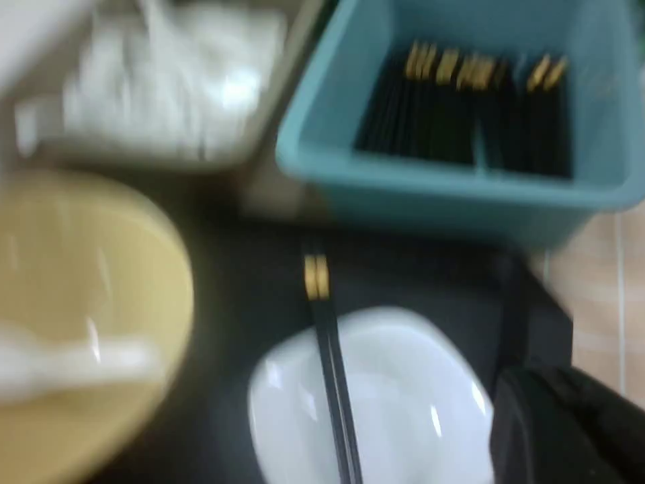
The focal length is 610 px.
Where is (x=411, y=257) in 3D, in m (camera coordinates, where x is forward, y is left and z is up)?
(0.444, -0.065, -0.012)

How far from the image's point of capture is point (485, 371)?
379mm

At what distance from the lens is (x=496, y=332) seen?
15.62 inches

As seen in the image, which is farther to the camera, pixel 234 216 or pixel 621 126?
pixel 234 216

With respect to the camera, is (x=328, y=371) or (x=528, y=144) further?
(x=528, y=144)

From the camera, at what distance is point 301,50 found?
0.507 meters

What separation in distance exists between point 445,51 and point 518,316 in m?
0.315

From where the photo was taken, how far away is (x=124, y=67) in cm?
56.4

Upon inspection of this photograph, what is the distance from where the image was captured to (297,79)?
497mm

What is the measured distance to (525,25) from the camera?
0.564m

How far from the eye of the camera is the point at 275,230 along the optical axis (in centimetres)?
47.2

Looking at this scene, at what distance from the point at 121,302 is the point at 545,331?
0.254m

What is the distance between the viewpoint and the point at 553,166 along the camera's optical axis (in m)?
0.486

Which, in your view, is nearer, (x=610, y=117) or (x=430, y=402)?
(x=430, y=402)

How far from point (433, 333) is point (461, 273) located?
0.054 meters

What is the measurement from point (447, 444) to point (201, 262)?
0.224 metres

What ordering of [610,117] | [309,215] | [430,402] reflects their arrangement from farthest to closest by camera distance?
[309,215]
[610,117]
[430,402]

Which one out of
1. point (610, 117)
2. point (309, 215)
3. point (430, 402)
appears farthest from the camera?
point (309, 215)

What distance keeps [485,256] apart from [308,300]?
0.129 metres

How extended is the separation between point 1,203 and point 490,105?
40.2cm

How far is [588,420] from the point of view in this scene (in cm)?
9.1

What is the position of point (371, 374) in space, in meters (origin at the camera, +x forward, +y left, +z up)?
(0.362, -0.029, -0.079)

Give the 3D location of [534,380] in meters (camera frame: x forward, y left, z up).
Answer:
(0.101, -0.035, -0.023)
